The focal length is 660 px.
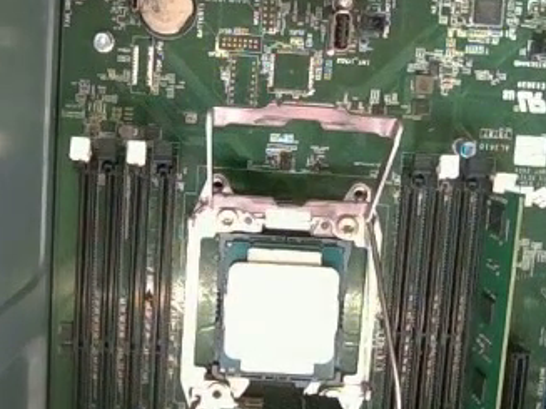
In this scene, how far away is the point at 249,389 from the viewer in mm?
271

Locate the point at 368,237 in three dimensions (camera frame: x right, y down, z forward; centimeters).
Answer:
(3.7, 1.3, 26.3)

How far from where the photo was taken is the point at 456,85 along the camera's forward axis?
0.258m

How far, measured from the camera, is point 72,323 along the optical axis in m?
0.266

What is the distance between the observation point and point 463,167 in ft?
0.815

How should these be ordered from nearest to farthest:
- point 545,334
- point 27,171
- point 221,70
point 27,171, point 221,70, point 545,334

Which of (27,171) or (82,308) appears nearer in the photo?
(27,171)

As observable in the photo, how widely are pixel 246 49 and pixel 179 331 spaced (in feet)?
0.378

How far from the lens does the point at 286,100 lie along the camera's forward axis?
256 millimetres

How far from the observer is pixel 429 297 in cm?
26.7

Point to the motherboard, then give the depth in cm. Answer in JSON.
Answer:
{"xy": [283, 12], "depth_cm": 25.1}

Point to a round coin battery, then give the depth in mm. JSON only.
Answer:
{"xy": [167, 5], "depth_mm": 243}

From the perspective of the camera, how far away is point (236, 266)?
257 mm

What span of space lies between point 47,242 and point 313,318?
10.8cm

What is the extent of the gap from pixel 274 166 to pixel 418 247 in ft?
0.215

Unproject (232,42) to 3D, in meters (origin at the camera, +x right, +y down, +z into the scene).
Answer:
(-0.015, -0.062, 0.252)

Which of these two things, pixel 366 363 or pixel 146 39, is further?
pixel 366 363

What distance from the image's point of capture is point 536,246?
26.9 centimetres

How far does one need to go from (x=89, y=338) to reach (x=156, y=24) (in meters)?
0.126

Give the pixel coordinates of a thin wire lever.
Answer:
(383, 297)
